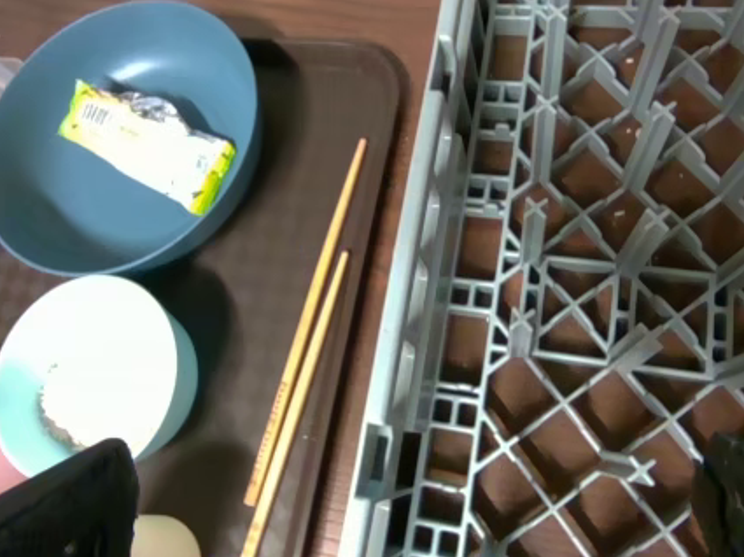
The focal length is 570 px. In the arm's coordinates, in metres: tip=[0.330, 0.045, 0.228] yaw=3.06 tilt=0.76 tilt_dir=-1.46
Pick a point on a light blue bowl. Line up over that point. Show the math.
Light blue bowl: at (98, 326)
Spot straight below the gripper: (483, 472)
Offset right in the picture ≈ -0.244 m
Offset up in the picture ≈ 0.086 m
Picture right, in the arm's axes = (cos(yaw), sin(yaw)) = (cos(3.06), sin(3.06)) = (-0.997, 0.082)
Picture up, in the arm's axes = (-sin(yaw), cos(yaw)) = (-0.082, -0.997)
Move = offset right × picture right + offset up × picture up = -0.244 × (-0.997, 0.082) + 0.086 × (-0.082, -0.997) = (0.236, -0.106) m
Target = tip + move = (0.330, 0.045) + (0.236, -0.106) = (0.566, -0.061) m
Length of the move = √(0.236² + (-0.106)²) = 0.259 m
Lined up to begin with (within 0.02 m)? 0.259 ≥ 0.02, so no
